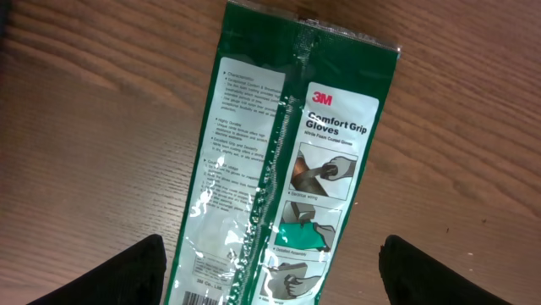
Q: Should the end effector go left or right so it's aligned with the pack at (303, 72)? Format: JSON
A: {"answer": "right"}
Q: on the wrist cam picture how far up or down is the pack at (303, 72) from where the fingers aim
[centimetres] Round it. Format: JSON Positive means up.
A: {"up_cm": 3}
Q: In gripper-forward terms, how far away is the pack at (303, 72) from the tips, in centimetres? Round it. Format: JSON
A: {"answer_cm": 15}
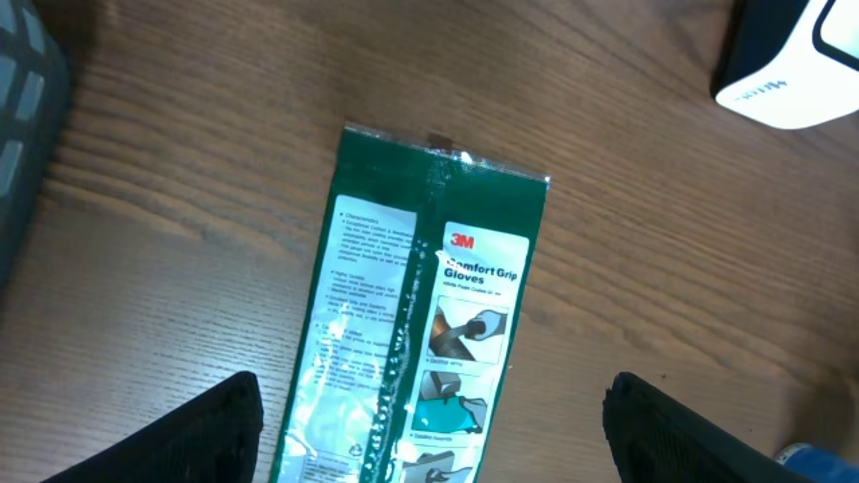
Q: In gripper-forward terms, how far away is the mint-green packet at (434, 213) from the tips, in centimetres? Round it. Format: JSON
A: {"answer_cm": 19}
